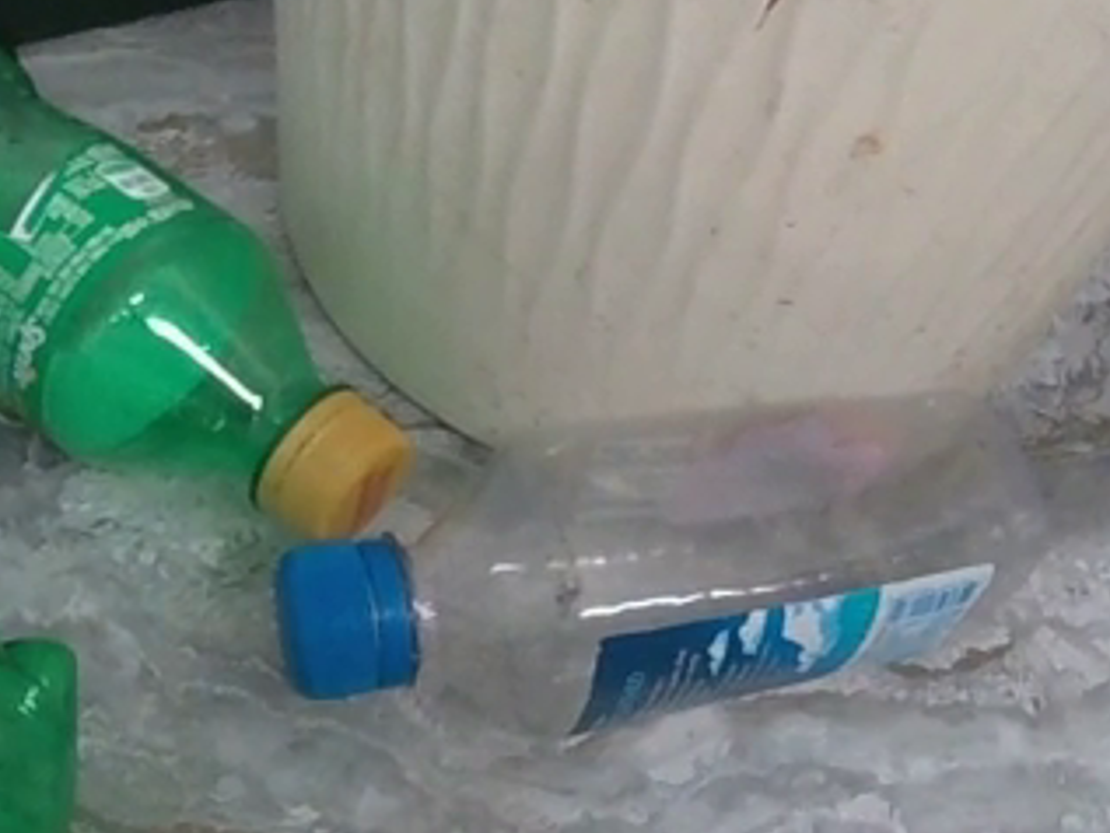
If the yellow cap at 334,470 were pushed directly away from the centre of the photo, which way would it move in the image, right or left?
Left
If the green bottle at 117,306 were pushed straight toward the yellow cap at 334,470, which way would it move from the camera's view, right or left?
Right
If this photo were flipped upside down, would the yellow cap at 334,470 appear above the green bottle at 117,306?
Yes
Which half of the photo, left or right, would you crop off to get rid of the green bottle at 117,306?
Left
